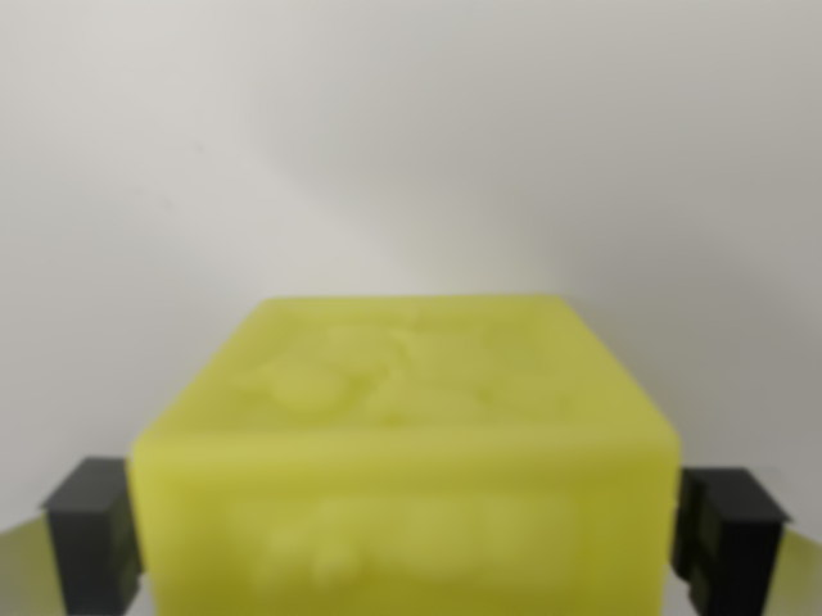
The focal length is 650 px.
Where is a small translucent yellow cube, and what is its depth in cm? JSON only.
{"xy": [375, 456], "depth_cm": 6.9}
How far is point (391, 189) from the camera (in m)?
0.11
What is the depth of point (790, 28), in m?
0.10
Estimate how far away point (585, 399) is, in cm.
7.7
